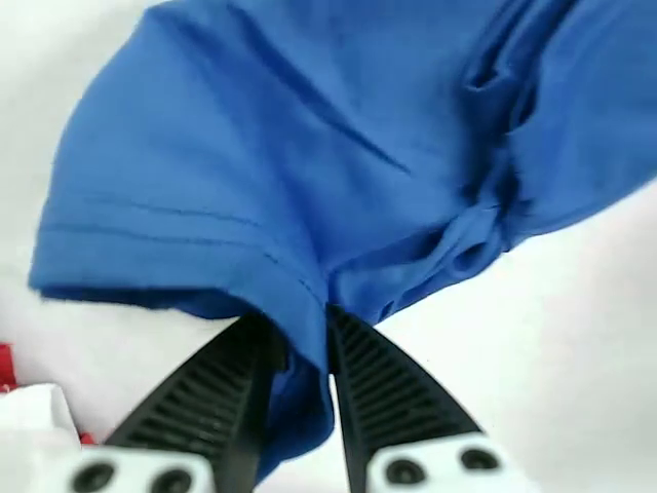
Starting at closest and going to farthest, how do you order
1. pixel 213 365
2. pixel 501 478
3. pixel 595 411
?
pixel 501 478 → pixel 213 365 → pixel 595 411

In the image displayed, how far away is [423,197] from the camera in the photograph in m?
0.178

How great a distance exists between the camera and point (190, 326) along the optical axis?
217 mm

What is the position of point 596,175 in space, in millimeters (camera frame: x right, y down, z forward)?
(104, -28, 181)

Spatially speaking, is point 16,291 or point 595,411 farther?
point 595,411

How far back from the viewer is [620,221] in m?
0.198

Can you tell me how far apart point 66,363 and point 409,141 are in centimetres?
19.1

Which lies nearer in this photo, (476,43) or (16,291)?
(476,43)

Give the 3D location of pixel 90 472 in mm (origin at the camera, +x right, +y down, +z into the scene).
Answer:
(-36, 34, 71)

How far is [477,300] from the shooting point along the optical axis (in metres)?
0.213

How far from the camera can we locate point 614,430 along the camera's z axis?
0.248 metres

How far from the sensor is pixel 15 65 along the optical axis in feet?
0.558

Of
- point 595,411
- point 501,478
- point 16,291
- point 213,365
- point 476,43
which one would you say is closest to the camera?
point 501,478

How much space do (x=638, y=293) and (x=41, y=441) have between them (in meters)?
0.281

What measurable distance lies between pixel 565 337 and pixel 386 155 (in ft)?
0.423

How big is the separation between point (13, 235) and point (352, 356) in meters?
0.170

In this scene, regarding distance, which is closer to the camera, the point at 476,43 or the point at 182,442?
the point at 182,442

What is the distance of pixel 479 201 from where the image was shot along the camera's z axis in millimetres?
180

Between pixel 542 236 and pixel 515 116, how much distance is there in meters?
0.058

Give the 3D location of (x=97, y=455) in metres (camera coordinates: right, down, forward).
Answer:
(-0.036, 0.033, 0.073)

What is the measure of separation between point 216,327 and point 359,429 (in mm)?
145

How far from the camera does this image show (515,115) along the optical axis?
0.169 metres

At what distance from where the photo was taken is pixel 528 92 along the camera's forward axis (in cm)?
16.7
